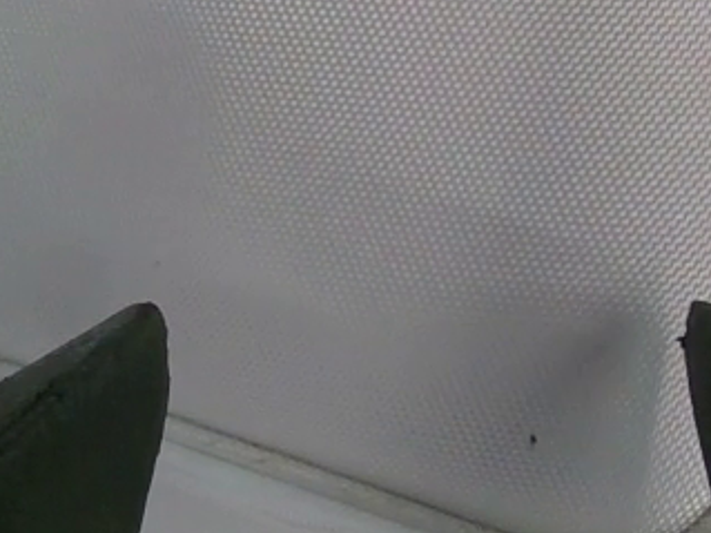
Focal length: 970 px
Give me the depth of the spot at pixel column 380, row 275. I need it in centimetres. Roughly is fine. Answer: About 18 cm
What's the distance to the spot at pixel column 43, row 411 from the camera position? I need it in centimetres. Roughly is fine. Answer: About 11 cm
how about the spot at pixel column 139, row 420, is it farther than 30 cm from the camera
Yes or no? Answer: No
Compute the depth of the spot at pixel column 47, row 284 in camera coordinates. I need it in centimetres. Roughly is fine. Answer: About 20 cm
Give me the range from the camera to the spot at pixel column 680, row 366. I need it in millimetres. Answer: About 163 mm
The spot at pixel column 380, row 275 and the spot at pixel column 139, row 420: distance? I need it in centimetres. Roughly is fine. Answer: About 5 cm
